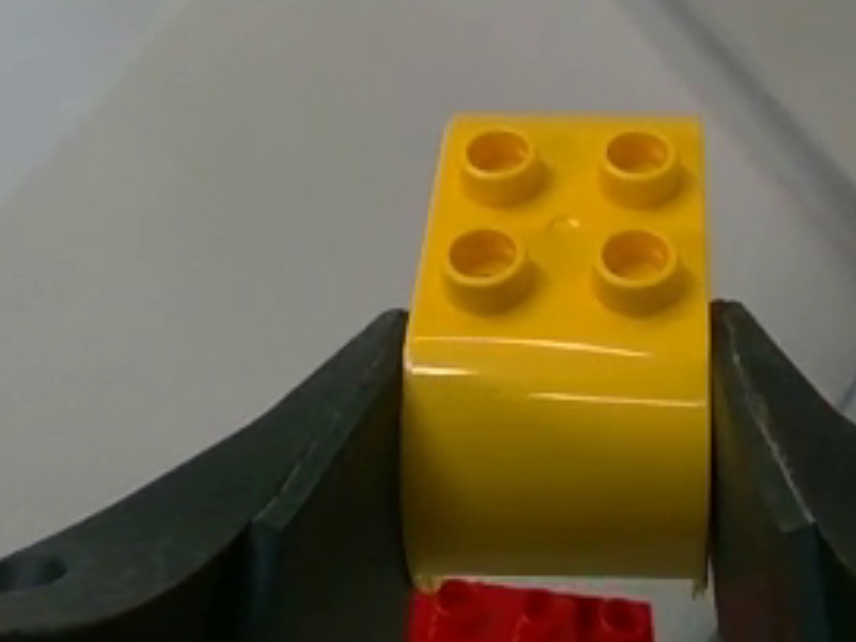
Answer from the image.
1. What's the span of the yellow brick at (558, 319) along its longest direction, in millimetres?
52 millimetres.
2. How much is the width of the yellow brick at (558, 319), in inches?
1.2 inches.
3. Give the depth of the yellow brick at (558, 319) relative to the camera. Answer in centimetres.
12.9 centimetres.
